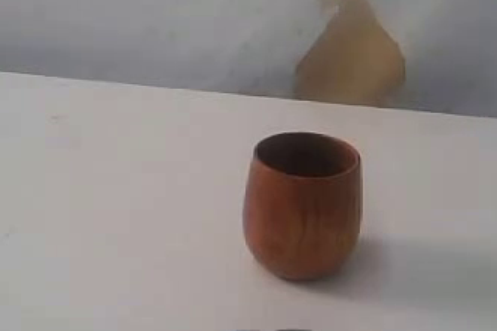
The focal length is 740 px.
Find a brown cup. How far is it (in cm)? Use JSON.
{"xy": [303, 190], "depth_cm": 42.0}
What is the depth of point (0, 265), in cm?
45.7
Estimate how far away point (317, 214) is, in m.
0.425
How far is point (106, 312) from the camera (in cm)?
42.2
